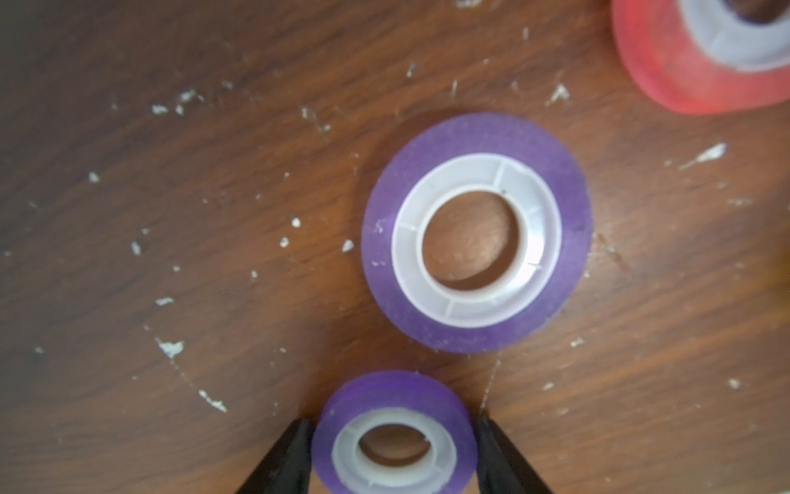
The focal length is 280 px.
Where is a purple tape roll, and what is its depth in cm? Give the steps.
Location: (393, 397)
Edges: (314, 432), (473, 432)
Apparent size = 473 - 314 = 159 px
Actual size ≈ 4.7 cm
Distance from the camera = focal length × actual size / apparent size = 280 × 4.7 / 159 = 8.3 cm
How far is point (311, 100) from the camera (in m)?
0.064
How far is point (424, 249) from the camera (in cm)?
7.3
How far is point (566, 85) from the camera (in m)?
0.063
